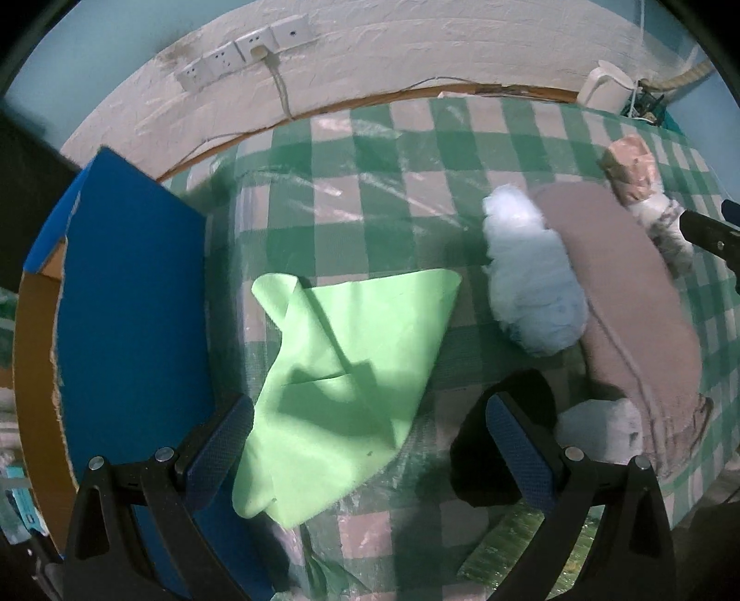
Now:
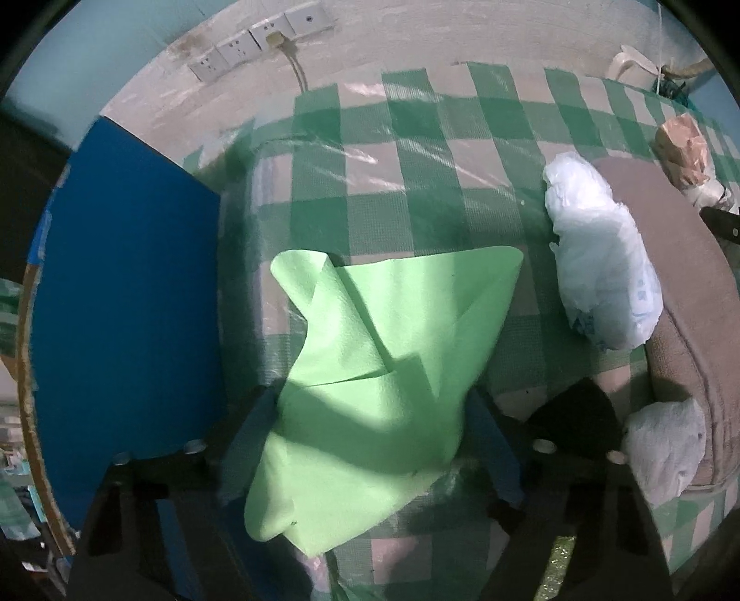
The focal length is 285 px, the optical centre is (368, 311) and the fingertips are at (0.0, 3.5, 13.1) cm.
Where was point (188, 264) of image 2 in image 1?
[180, 280]
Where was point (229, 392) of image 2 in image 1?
[215, 391]
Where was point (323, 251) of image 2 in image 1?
[294, 274]
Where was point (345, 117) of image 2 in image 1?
[315, 151]
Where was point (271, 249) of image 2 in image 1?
[251, 271]
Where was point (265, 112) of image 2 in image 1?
[247, 143]
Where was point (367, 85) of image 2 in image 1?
[336, 121]
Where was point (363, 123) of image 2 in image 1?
[331, 158]
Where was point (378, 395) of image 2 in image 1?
[338, 393]
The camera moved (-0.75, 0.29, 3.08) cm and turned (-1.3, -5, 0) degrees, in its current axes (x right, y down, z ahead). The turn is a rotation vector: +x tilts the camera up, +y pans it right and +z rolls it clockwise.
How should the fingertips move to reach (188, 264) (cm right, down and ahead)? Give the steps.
Match in image 1: (180, 280)
Lens distortion: too large to triangulate
Depth by eye ≈ 14.0 cm
Right of the camera ≈ -10.5 cm
Down from the camera ≈ -2.7 cm
Offset = (right, down, depth) - fingertips = (-10.5, -2.7, 14.0) - (0.0, 3.5, 13.1) = (-10.5, -6.2, 0.9) cm
If I closed now, would that point be between the fingertips? no
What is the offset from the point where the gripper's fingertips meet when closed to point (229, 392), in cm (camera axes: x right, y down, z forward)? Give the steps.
Match in image 1: (215, 391)
Lens distortion: too large to triangulate
Depth by eye ≈ 14.4 cm
Right of the camera ≈ -8.0 cm
Down from the camera ≈ 4.7 cm
Offset = (right, down, depth) - fingertips = (-8.0, 4.7, 14.4) - (0.0, 3.5, 13.1) = (-8.0, 1.2, 1.3) cm
If I closed now, would that point be between the fingertips? no
